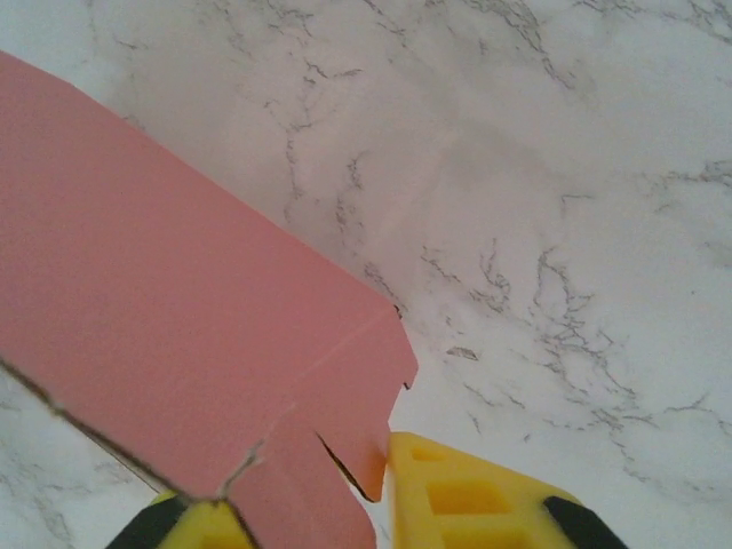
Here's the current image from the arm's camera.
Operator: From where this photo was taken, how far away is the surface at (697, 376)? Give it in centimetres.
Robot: It's roughly 19.9 centimetres from the lens.
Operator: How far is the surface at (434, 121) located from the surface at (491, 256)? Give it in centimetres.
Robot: Just about 7.1 centimetres.
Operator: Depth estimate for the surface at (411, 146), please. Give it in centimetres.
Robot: Its depth is about 22.0 centimetres.
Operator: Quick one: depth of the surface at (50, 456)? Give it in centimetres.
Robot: The depth is 24.7 centimetres.
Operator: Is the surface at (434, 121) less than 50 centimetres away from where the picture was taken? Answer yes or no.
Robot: yes
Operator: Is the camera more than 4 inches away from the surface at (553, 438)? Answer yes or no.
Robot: yes
